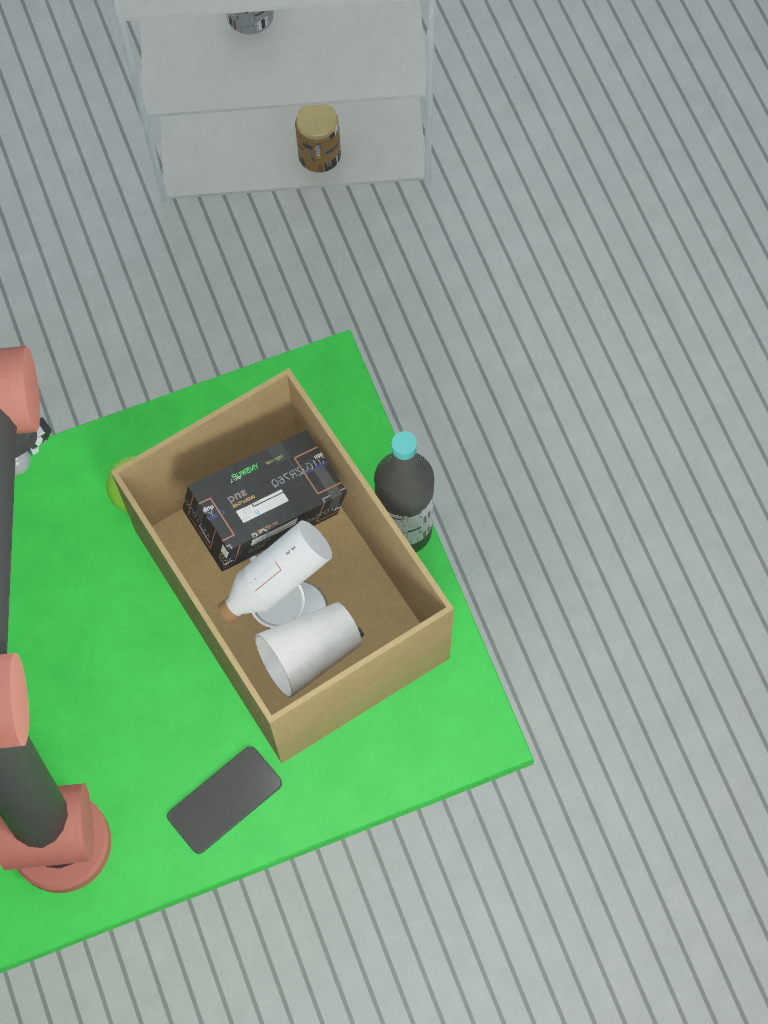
Measure how far the cup at (x=307, y=647) and the box at (x=263, y=499) are from each other. Round it. Write numbers in words.
Answer: Twenty centimetres.
If I'm looking through this camera, how far away is the bottle at (x=407, y=489)? Round it. Write numbers in words.
Answer: Two hundred twenty centimetres.
From this vantage point, how far off is the cup at (x=307, y=647)? Round it. Write numbers in words.
Answer: Two hundred eighteen centimetres.
What is the direct line distance between the bottle at (x=407, y=489) and the point at (x=332, y=1019)? Round it. Write numbers in words.
Answer: One hundred seventeen centimetres.
The point at (x=200, y=446) and the point at (x=673, y=295): which of them is farther from the lens?
Answer: The point at (x=673, y=295).
Does the box at (x=263, y=499) fall at a range of less than 400 centimetres from the camera?
Answer: Yes.
Is the point at (x=621, y=1003) at a shallower depth than the point at (x=244, y=690)?
Answer: No.
What's the 3D distance the point at (x=621, y=1003) to the point at (x=200, y=446)? Round it. Write numbers in words.
Answer: One hundred thirty centimetres.
